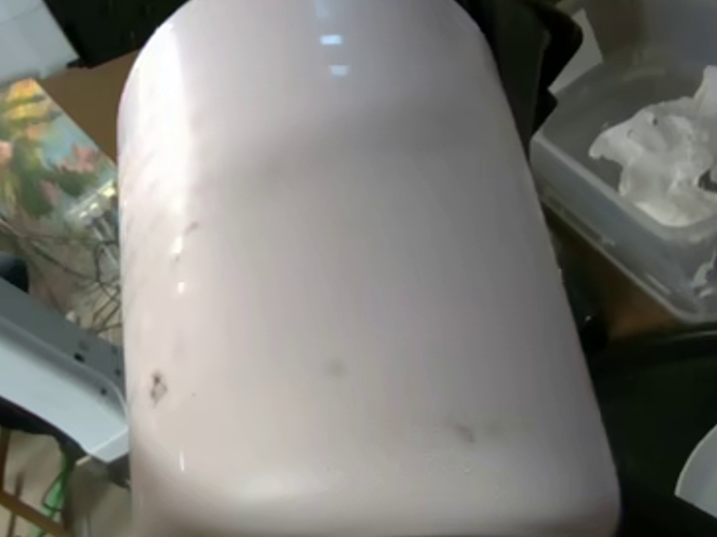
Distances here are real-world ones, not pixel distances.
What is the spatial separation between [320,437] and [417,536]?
0.043 feet

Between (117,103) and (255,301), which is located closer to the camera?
(255,301)

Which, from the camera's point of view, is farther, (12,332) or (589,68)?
(589,68)

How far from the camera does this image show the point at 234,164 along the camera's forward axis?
81 mm

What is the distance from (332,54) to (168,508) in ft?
0.205

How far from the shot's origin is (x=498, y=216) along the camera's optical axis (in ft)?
0.278

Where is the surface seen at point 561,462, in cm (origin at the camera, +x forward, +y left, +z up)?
(7.0, -2.1, -2.0)

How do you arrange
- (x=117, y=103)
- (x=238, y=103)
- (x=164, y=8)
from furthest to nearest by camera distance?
(x=117, y=103) → (x=164, y=8) → (x=238, y=103)

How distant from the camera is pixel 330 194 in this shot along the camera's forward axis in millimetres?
78

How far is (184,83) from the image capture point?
91mm

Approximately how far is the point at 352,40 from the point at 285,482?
0.200ft

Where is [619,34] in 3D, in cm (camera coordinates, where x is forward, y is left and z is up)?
(66.1, -25.4, 23.1)

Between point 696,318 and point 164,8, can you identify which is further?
point 696,318

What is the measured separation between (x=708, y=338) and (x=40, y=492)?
2.272 m

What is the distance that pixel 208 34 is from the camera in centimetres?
9.5

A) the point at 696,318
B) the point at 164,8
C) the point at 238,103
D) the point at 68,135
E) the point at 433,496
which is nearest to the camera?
the point at 433,496

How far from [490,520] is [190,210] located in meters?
0.050

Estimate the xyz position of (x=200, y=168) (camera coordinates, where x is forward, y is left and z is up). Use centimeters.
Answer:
(8.3, 2.1, 1.3)

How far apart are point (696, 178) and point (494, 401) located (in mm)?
512

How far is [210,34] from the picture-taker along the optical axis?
3.73 inches

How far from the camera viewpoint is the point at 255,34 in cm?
9.2

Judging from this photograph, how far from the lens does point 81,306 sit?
102.24 inches

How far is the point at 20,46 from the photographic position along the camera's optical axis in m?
0.233
